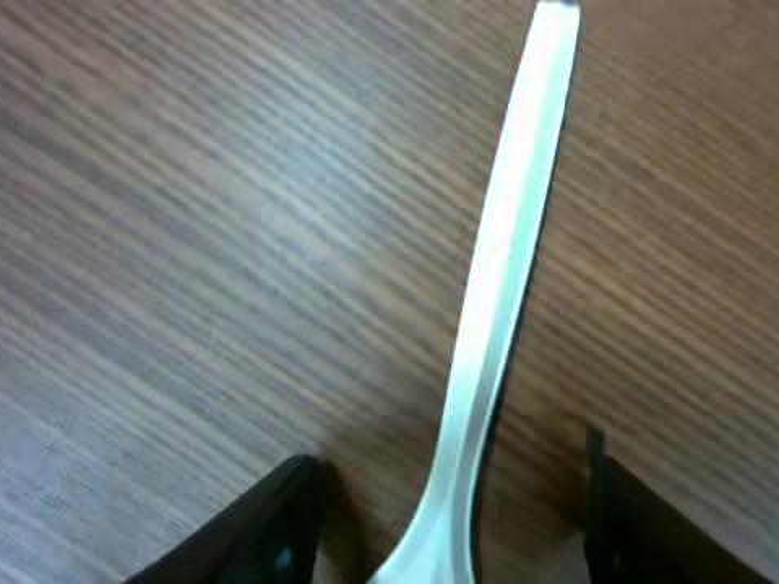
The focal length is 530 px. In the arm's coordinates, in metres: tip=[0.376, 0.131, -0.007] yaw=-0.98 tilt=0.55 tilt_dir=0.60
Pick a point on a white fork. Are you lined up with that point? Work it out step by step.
White fork: at (432, 557)
Where the gripper would land: (452, 474)
Offset right in the picture ≈ -0.003 m
Offset up in the picture ≈ -0.015 m
Picture right, in the arm's axes = (cos(yaw), sin(yaw)) = (cos(-0.98), sin(-0.98)) = (0.557, -0.830)
Picture up, in the arm's axes = (-sin(yaw), cos(yaw)) = (0.830, 0.557)
Move = offset right × picture right + offset up × picture up = -0.003 × (0.557, -0.830) + (-0.015) × (0.830, 0.557) = (-0.014, -0.006) m
Target = tip + move = (0.376, 0.131) + (-0.014, -0.006) = (0.362, 0.125) m
Length of the move = √((-0.014)² + (-0.006)²) = 0.015 m
Lined up (within 0.02 m)? 0.015 < 0.02, so yes
